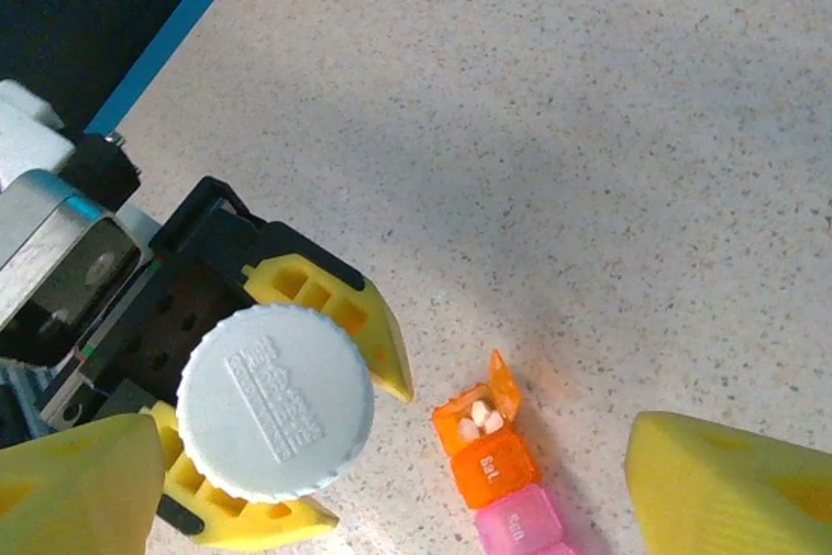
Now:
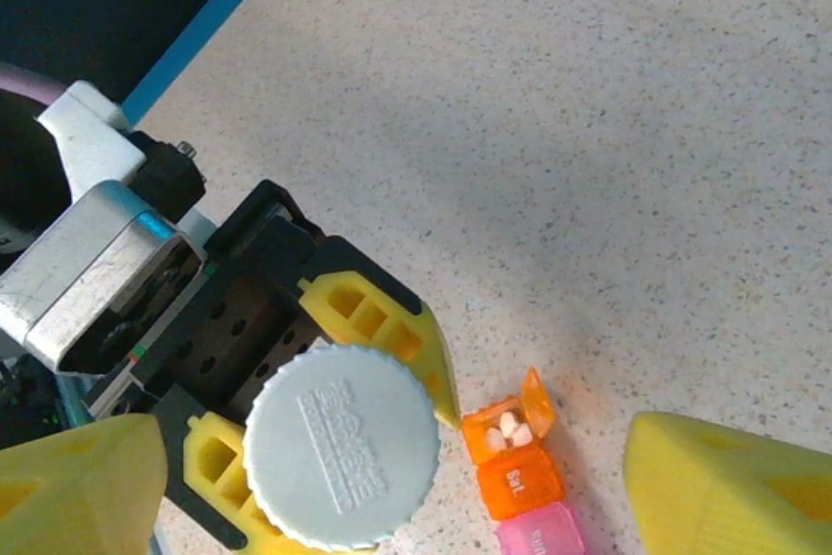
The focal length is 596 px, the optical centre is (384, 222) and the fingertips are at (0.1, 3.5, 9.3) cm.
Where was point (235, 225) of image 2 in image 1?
[179, 221]
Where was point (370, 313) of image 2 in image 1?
[314, 292]
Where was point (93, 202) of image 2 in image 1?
[19, 189]
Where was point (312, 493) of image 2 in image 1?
[249, 446]
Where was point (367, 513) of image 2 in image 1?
[306, 458]
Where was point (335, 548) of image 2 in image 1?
[280, 498]
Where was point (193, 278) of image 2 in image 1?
[138, 274]
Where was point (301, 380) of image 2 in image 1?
[225, 343]
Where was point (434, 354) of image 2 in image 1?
[379, 327]
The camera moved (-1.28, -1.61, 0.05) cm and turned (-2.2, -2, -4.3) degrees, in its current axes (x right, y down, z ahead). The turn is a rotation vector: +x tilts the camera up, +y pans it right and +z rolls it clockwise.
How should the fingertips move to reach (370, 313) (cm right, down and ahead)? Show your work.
Match in image 1: (314, 292)
Lens distortion: small
With the camera's turn undone = (314, 292) rotated by (2.2, 2, 4.3) degrees = (331, 264)
Disparity in y = 264 - 313 = -49 px
Pixels from centre = 264 - 222 = 42 px
Depth = (focal length × move down - pixels from centre × move ahead) / disparity = (596 × (-1.61) - 42 × 0.05) / (-49) = (-959.56 - 2.1) / (-49) = -961.66 / (-49) = 19.6 cm
Right of the camera = (x - centre x) × depth / focal length = (370 - 384) × 19.6 / 596 = -0.5 cm
Down from the camera = (y - centre y) × depth / focal length = (313 - 222) × 19.6 / 596 = 3.0 cm
From the fingertips = (right, down, depth) - fingertips = (-0.5, 3.0, 19.6) - (0.1, 3.5, 9.3) = (-0.6, -0.5, 10.3) cm
Between the fingers? no
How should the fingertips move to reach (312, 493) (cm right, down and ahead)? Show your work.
Match in image 1: (249, 446)
Lens distortion: small
With the camera's turn undone = (249, 446) rotated by (2.2, 2, 4.3) degrees = (257, 409)
Disparity in y = 409 - 493 = -84 px
Pixels from centre = 409 - 222 = 187 px
Depth = (focal length × move down - pixels from centre × move ahead) / disparity = (596 × (-1.61) - 187 × 0.05) / (-84) = (-959.56 - 9.35) / (-84) = -968.91 / (-84) = 11.5 cm
Right of the camera = (x - centre x) × depth / focal length = (312 - 384) × 11.5 / 596 = -1.4 cm
Down from the camera = (y - centre y) × depth / focal length = (493 - 222) × 11.5 / 596 = 5.2 cm
From the fingertips = (right, down, depth) - fingertips = (-1.4, 5.2, 11.5) - (0.1, 3.5, 9.3) = (-1.5, 1.7, 2.2) cm
Between the fingers? no
